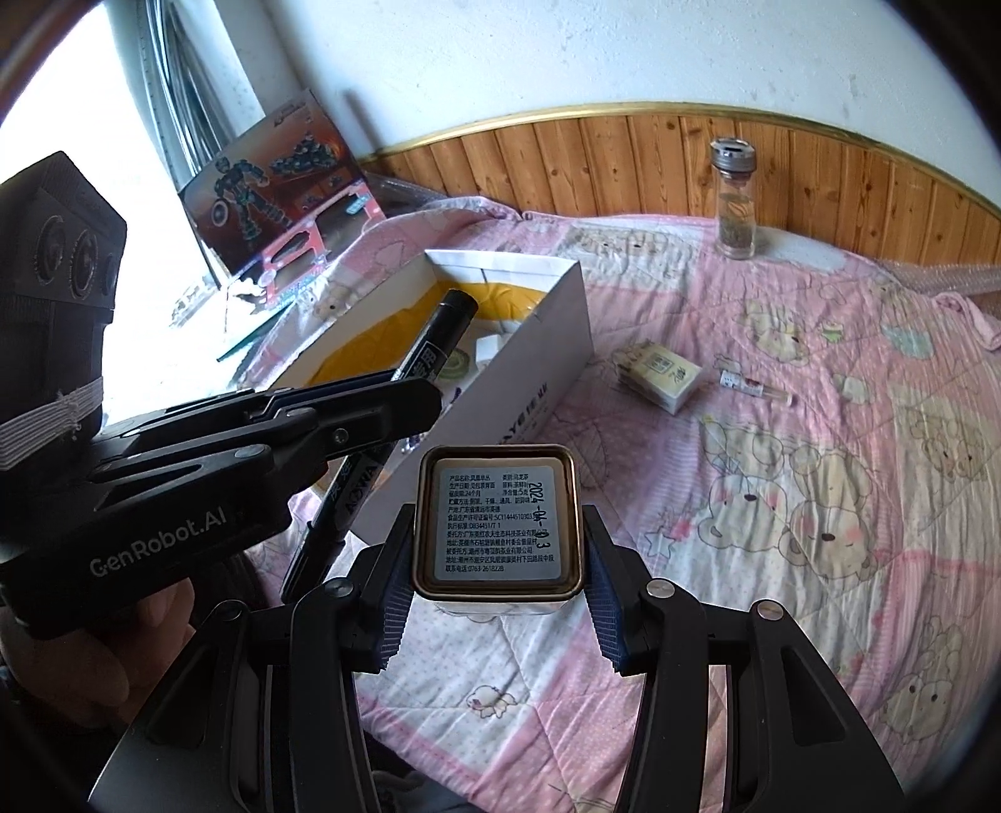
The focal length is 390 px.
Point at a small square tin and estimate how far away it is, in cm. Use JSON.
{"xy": [498, 523], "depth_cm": 10.5}
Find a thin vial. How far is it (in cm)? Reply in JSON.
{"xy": [754, 385], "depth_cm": 32.6}
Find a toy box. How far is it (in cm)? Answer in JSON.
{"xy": [276, 182], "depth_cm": 73.5}
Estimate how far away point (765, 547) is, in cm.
23.8
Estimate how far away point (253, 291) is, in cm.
76.4
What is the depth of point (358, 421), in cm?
10.4
